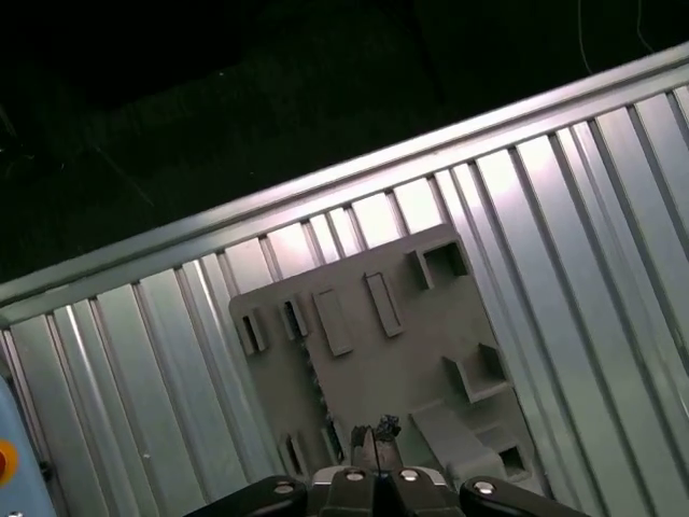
Of the grey tray at pixel column 367, row 376 and the spot at pixel column 84, row 187, which sits deeper in the scene? -> the spot at pixel column 84, row 187
How far off is the spot at pixel column 85, row 119 from whoever took this picture in cm? -> approx. 119.2 cm
Depth reading at the spot at pixel column 210, row 282 in cm? -> approx. 37.4 cm
What's the range from the camera to the spot at pixel column 484, row 299 in cm? -> approx. 37.8 cm
How far does the camera sit from the spot at pixel column 284, row 289 in cm? -> approx. 36.9 cm
Distance of the spot at pixel column 29, row 96 from camera < 60 cm? Write 1 for yes and 0 for no. -> 0
